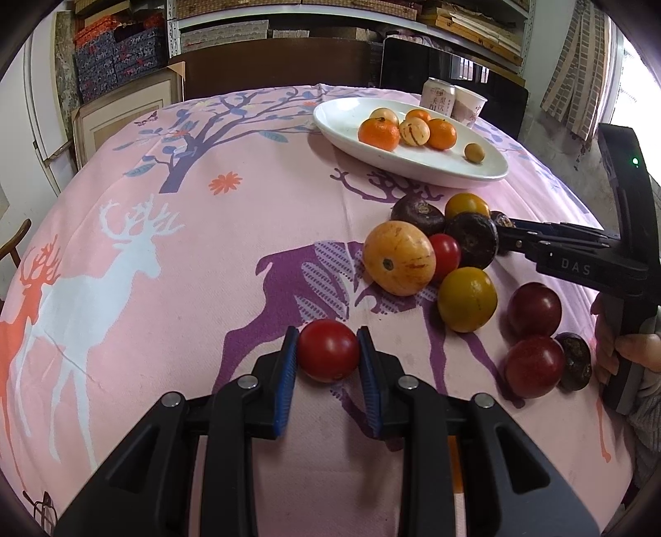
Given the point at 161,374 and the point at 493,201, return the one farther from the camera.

the point at 493,201

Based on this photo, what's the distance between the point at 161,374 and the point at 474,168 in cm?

37.2 centimeters

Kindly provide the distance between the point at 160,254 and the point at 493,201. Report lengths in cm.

32.9 centimeters

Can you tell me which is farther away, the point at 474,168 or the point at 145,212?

the point at 474,168

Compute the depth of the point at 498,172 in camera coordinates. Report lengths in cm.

23.5 centimeters

